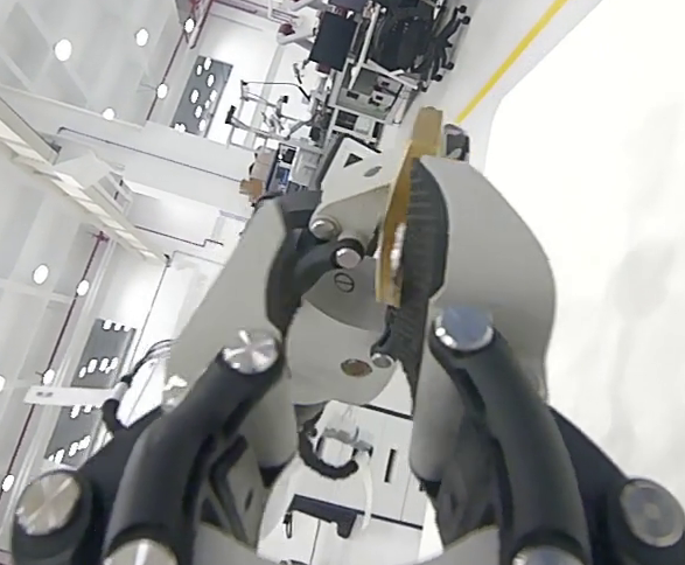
depth to the spot at x=169, y=232 (cm): 638
measured depth of the spot at x=88, y=260 (cm): 633
the spot at x=257, y=57 rearward offset from the spot at x=124, y=165 (cm): 132
